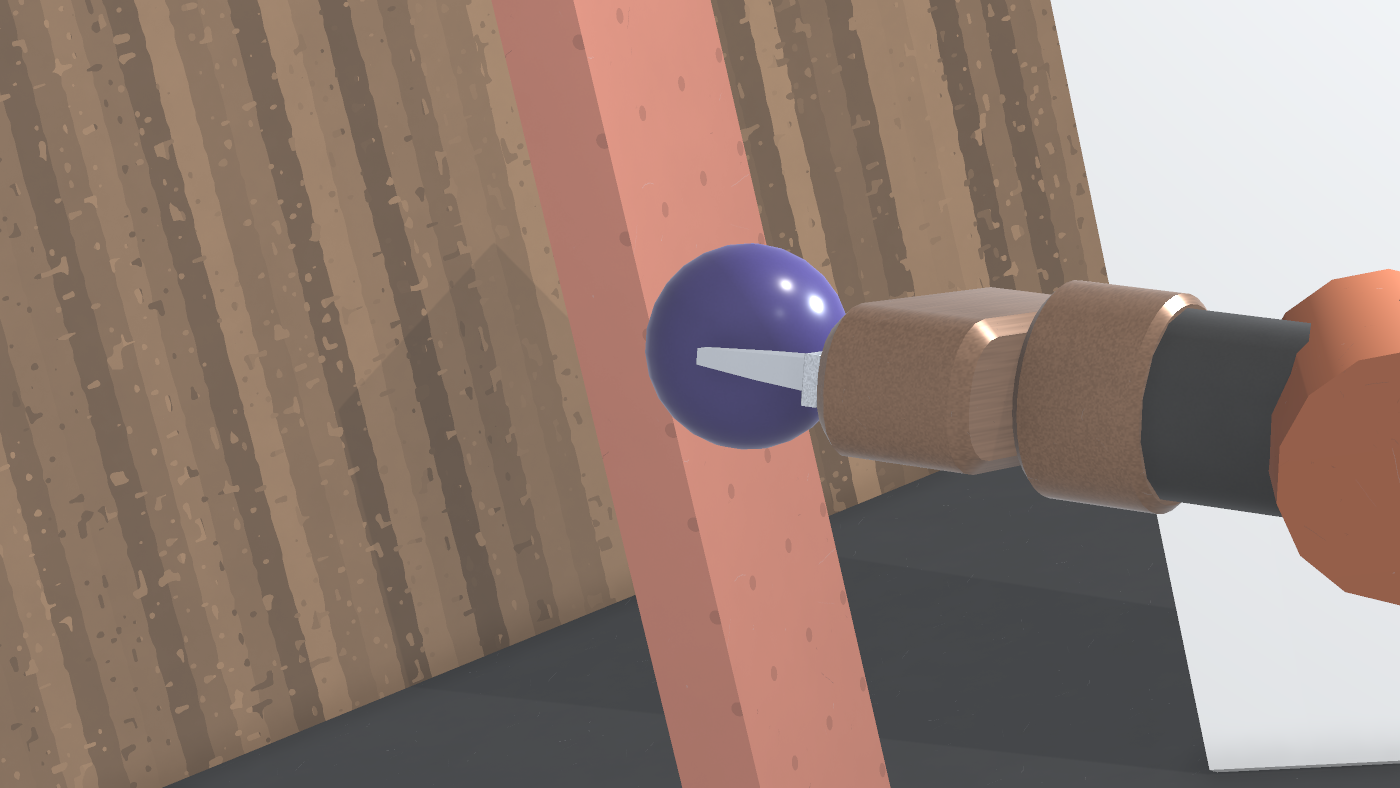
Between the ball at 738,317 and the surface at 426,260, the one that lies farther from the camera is the surface at 426,260.
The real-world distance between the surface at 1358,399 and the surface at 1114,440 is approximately 0.09 metres.
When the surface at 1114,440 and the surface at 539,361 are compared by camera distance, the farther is the surface at 539,361.
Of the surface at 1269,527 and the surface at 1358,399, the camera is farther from the surface at 1269,527.
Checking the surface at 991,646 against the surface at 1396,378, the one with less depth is the surface at 1396,378.
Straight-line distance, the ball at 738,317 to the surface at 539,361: 2.63 metres.
